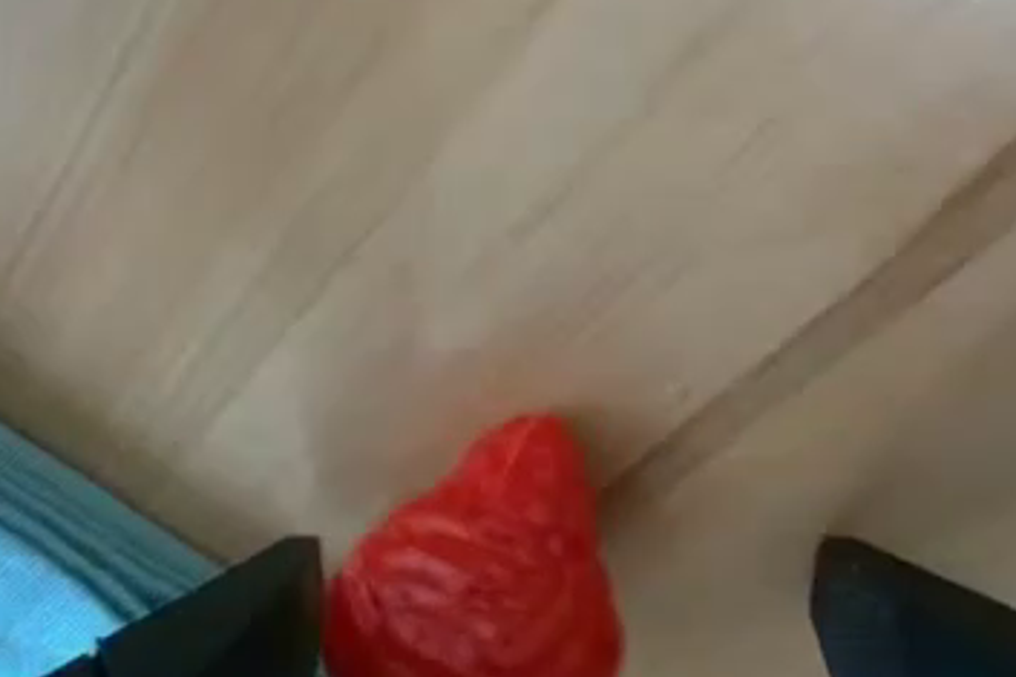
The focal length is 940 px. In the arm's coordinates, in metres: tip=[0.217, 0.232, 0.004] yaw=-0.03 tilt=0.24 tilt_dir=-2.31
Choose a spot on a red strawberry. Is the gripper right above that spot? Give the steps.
Red strawberry: at (476, 603)
Spot straight below the gripper: (575, 579)
Offset right in the picture ≈ -0.008 m
Offset up in the picture ≈ 0.012 m, after correcting for the viewing angle (in raw pixels, the point is below the landing spot)
Picture right, in the arm's axes = (cos(yaw), sin(yaw)) = (cos(-0.03), sin(-0.03)) = (1.000, -0.030)
Picture up, in the arm's axes = (-sin(yaw), cos(yaw)) = (0.030, 1.000)
Move = offset right * picture right + offset up * picture up = -0.008 * (1.000, -0.030) + 0.012 * (0.030, 1.000) = (-0.008, 0.012) m
Target = tip + move = (0.217, 0.232) + (-0.008, 0.012) = (0.209, 0.244) m
Length of the move = sqrt((-0.008)^2 + 0.012^2) = 0.014 m
Lined up (within 0.02 m)? 0.014 < 0.02, so yes
